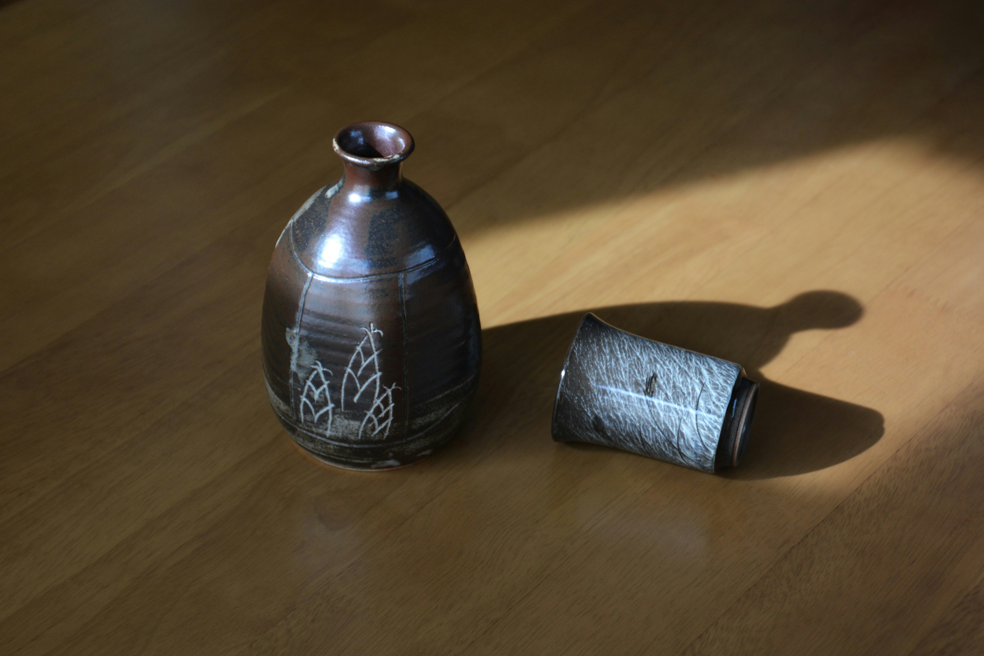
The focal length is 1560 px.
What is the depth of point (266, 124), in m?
0.817
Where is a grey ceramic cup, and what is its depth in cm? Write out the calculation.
Position in the image: (653, 399)
Opposite edges: (561, 374), (750, 425)
Size in pixels = √((750 - 561)² + (425 - 374)²) = 196 px
Real size ≈ 7.8 cm
Depth = focal length · real size / size in pixels = 1560 · 7.8 / 196 = 62.1 cm
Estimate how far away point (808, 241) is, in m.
0.765
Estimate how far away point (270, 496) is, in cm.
62.4
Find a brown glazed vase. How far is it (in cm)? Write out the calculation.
Position in the image: (371, 313)
Opposite edges: (371, 121), (371, 469)
Size in pixels = 469 - 121 = 348 px
Real size ≈ 13.0 cm
Depth = focal length · real size / size in pixels = 1560 · 13.0 / 348 = 58.3 cm
